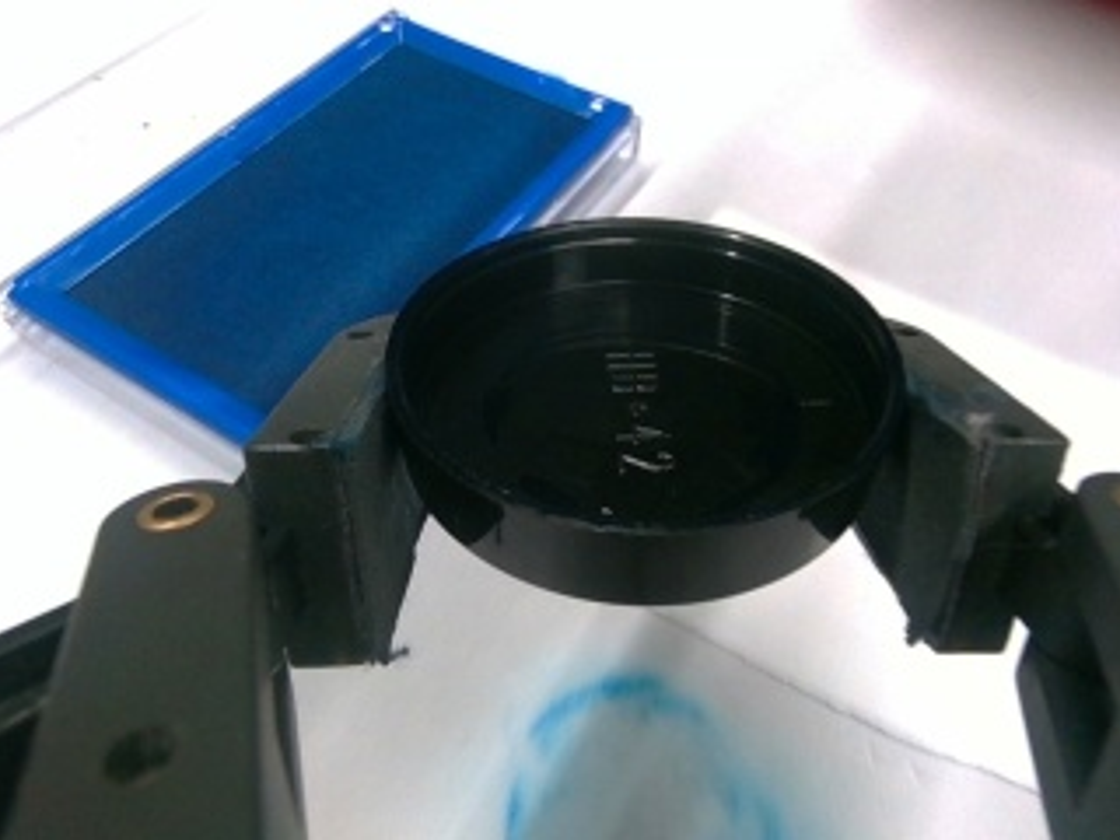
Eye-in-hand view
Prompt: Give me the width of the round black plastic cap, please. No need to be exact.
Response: 58 millimetres.

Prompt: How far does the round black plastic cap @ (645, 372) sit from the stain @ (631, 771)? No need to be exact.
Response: 70 millimetres.

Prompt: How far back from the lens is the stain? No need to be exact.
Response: 130 millimetres.

